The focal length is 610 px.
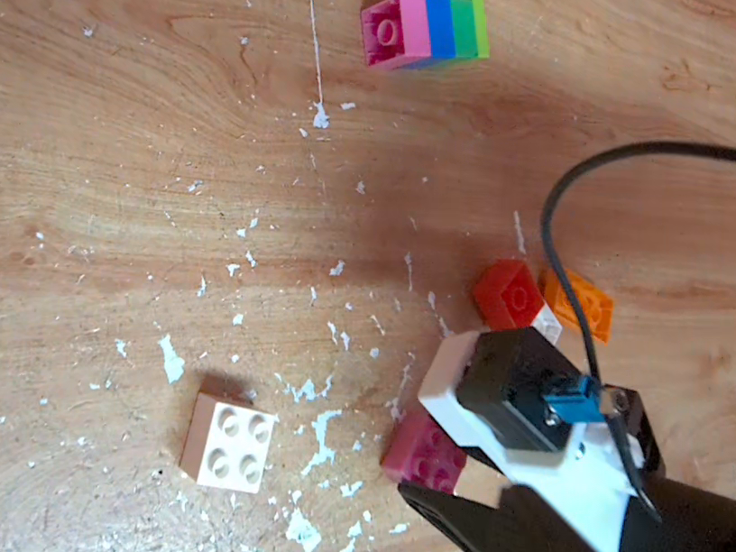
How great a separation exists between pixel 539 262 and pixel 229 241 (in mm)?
296

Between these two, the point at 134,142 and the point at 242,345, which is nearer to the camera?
the point at 134,142

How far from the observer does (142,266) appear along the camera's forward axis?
0.27 metres

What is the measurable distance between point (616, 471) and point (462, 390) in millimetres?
59

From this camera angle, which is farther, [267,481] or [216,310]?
[267,481]

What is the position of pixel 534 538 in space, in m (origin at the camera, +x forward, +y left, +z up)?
(0.094, -0.021, -0.032)

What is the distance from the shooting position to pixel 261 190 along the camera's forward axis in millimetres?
312

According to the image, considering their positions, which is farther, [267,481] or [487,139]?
[487,139]

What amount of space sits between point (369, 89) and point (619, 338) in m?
0.30

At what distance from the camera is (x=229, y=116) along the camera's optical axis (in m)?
0.29

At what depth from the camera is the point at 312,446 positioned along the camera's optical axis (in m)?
0.35

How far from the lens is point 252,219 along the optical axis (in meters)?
0.31

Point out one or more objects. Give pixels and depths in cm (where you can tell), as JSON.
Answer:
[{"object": "white brick", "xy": [229, 444], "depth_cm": 29.3}, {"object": "orange brick", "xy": [578, 304]}, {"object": "dark pink brick", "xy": [427, 455], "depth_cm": 36.2}, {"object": "red brick", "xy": [508, 295], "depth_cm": 42.4}]

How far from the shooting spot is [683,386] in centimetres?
59.8

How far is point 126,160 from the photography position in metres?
0.25

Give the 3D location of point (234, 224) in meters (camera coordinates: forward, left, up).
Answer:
(0.301, 0.068, 0.025)

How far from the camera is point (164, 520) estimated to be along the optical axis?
28.6 centimetres

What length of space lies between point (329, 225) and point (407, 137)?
86mm
